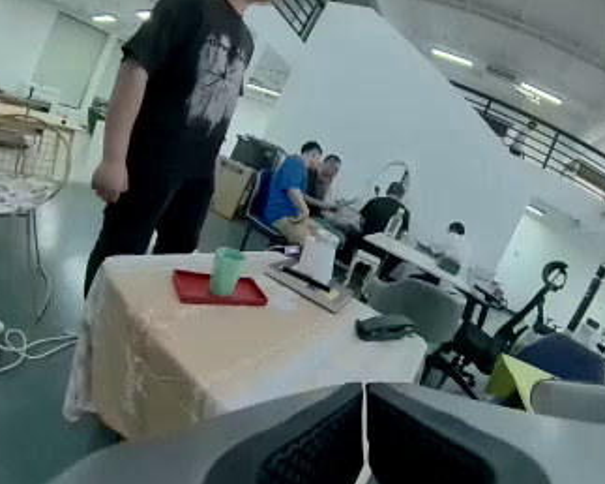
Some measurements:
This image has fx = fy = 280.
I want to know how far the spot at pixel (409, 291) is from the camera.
1.051 meters.
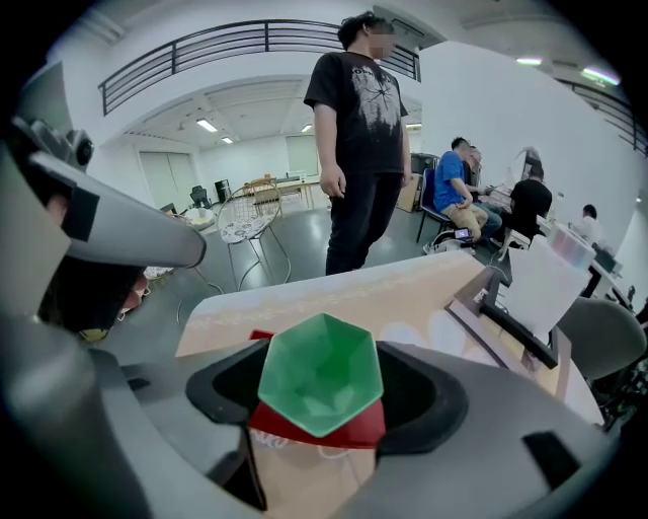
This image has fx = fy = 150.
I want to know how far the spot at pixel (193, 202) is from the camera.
3.596 meters.
